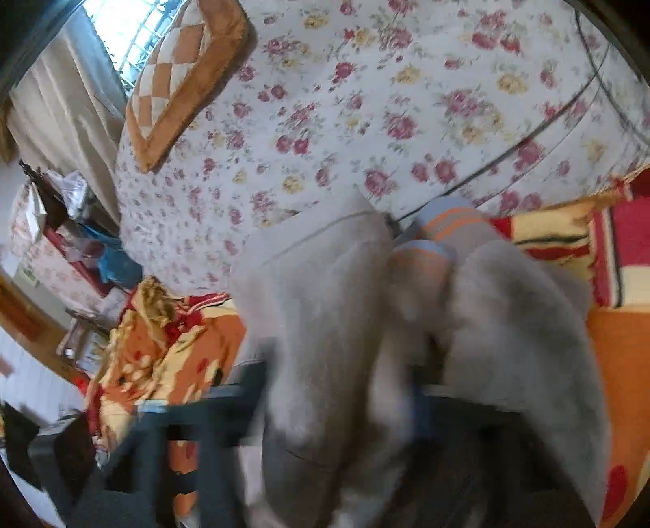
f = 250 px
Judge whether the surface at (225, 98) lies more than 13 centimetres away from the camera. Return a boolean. True
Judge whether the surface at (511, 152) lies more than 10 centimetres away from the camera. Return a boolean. True
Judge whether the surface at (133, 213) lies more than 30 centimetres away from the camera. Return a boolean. True
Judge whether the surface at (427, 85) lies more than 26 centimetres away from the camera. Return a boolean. False
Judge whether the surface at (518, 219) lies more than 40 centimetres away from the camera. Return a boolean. False
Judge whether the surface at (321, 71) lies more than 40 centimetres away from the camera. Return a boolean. False
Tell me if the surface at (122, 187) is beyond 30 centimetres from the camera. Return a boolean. True
